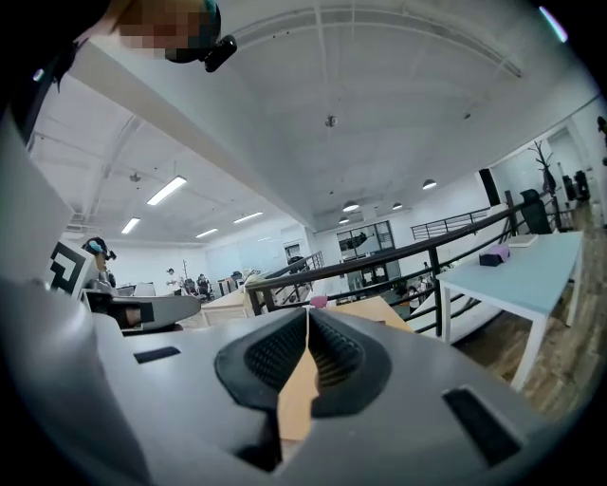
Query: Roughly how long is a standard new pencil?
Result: About 19 centimetres
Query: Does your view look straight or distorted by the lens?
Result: Distorted, with a fisheye curve and dark corners.
Query: Say whether the desk at pixel x=365, y=310 is located less than 0.33 meters from the camera that shot this.
Result: no
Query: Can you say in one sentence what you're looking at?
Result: I'm looking past my gripper's dark ribbed fingers at a bright, open office space with tables, a dark railing and ceiling lights.
Query: What is the depth value of the spot at pixel x=250, y=339? Answer in metres.
Result: The spot at pixel x=250, y=339 is at a depth of 0.06 meters.
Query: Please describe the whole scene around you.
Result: My gripper is at the bottom of the view, with a tan surface visible between its dark fingers. Beyond it is a large white-ceilinged room with a dark railing, a light-topped table with white legs on the right, and more work areas on the left. Someone is partly visible at the top left, with their face or skin blurred out.
